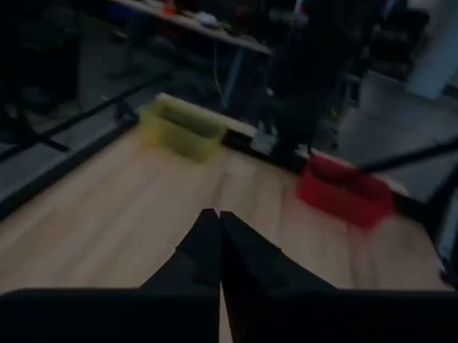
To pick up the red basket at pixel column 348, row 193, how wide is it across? 18.4 centimetres.
